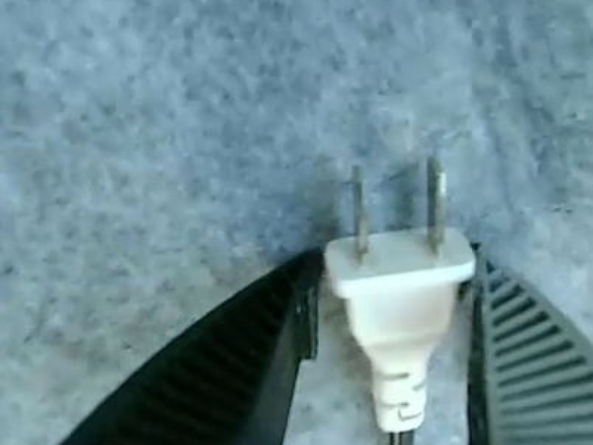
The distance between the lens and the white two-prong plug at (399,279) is 10.9 centimetres.
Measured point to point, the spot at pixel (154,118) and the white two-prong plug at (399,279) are 4.8 centimetres apart.
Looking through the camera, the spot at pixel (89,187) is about 11.5 centimetres away.
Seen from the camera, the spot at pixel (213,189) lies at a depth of 11.4 centimetres.
